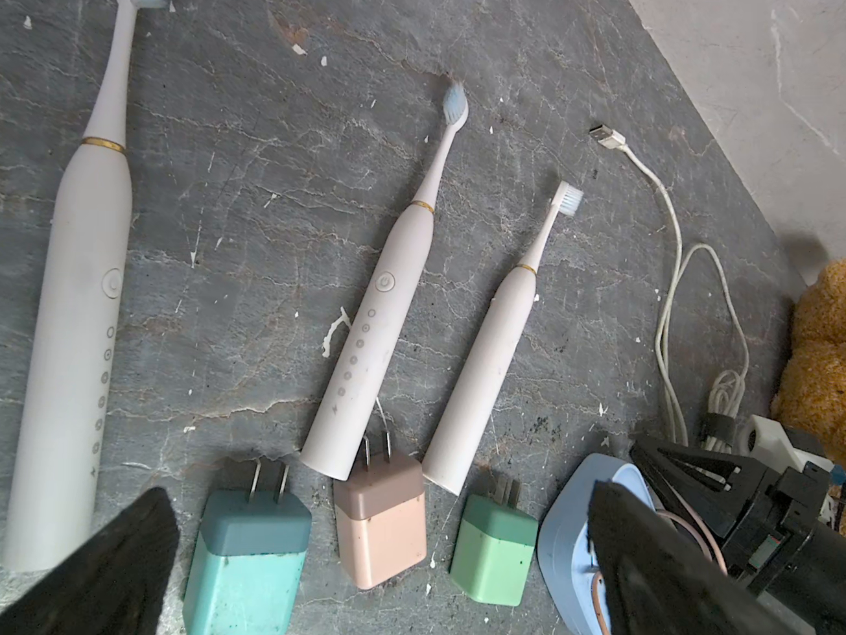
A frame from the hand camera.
Slicing the image top to bottom at a point between the teal charger at column 255, row 530 and the green charger at column 497, row 536, would the green charger at column 497, row 536 be in the right or left half?
right
If I tell you to grab whichever is farther left in the image, which do you take, the green charger at column 497, row 536 or the teal charger at column 255, row 530?
the teal charger
